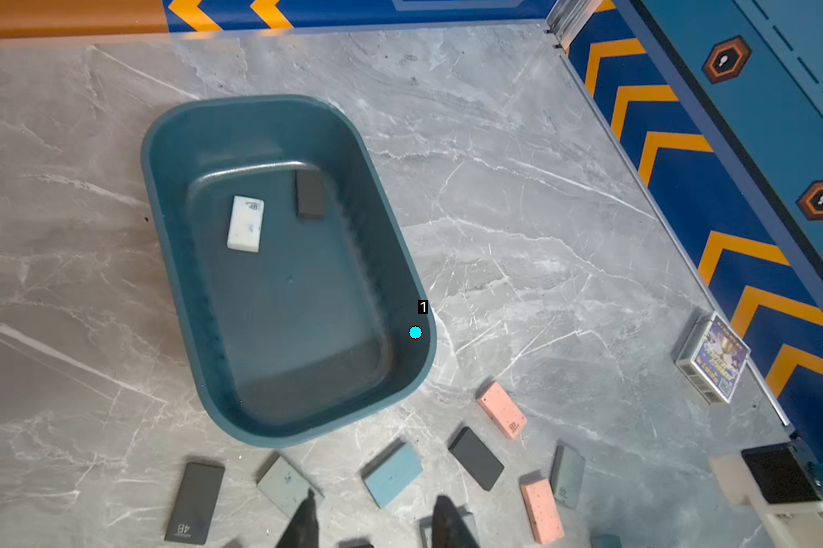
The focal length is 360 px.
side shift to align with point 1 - Right 2.9 cm
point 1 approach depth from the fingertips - 18.2 cm
